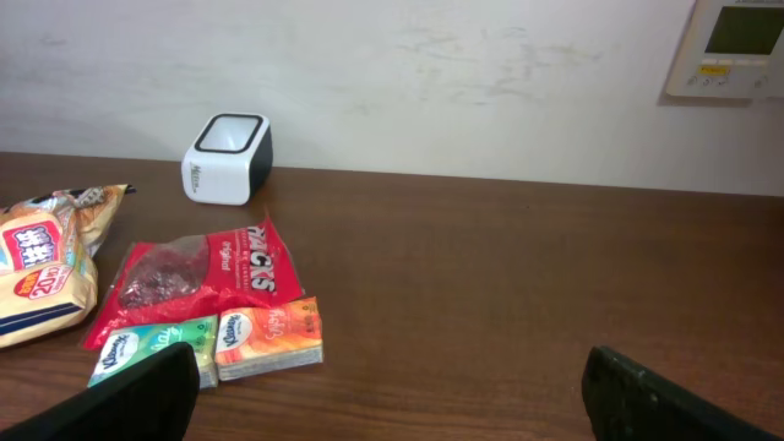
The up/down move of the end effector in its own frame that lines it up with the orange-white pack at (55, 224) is 7.7 centimeters down.
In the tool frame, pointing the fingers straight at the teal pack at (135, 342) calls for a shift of 17.9 centimeters left and 12.3 centimeters down.
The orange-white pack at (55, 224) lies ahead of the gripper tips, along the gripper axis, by 23.9 centimeters.
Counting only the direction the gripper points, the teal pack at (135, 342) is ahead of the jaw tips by 14.3 centimeters.
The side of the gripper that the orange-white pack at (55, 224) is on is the left.
